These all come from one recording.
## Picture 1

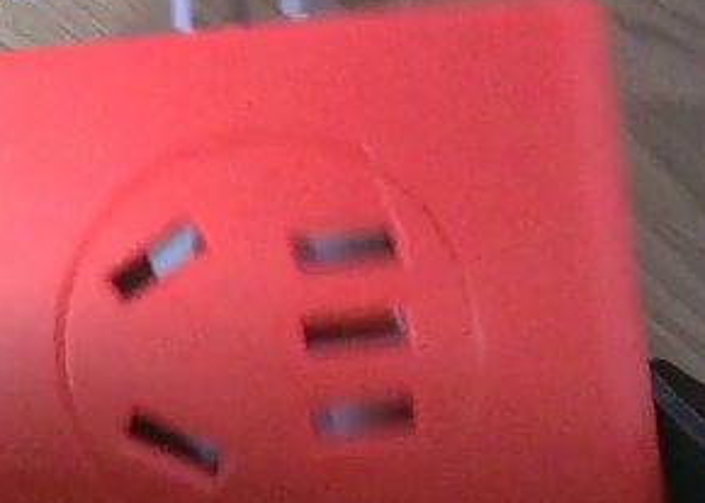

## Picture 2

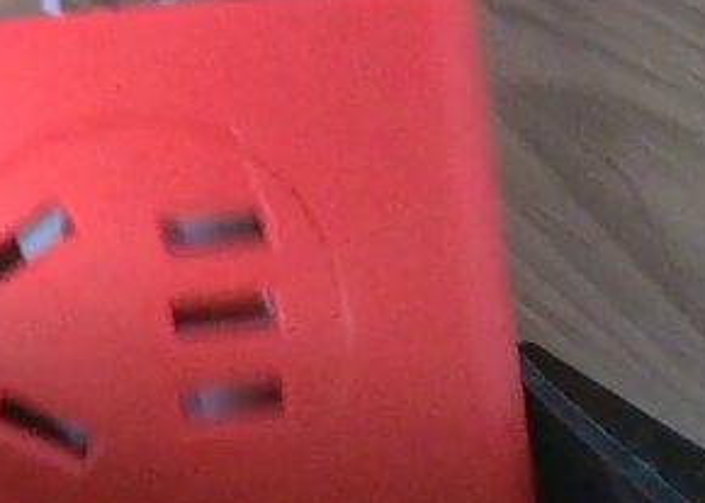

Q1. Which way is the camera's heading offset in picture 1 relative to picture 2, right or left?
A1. Left

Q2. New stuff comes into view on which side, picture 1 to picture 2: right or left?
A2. Right

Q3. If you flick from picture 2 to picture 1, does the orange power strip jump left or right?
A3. Right

